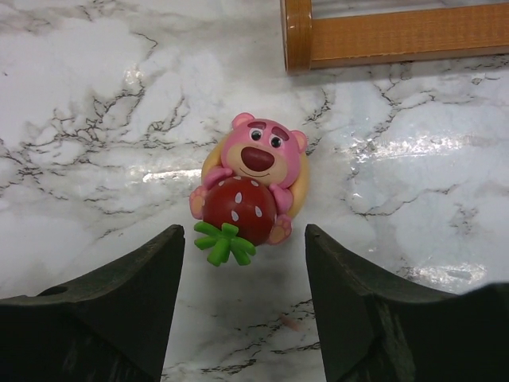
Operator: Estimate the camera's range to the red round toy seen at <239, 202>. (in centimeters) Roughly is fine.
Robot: ~12 centimeters.
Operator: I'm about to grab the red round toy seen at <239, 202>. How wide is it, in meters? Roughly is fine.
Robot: ~0.02 meters.
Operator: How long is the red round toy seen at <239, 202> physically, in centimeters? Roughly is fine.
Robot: ~3 centimeters.
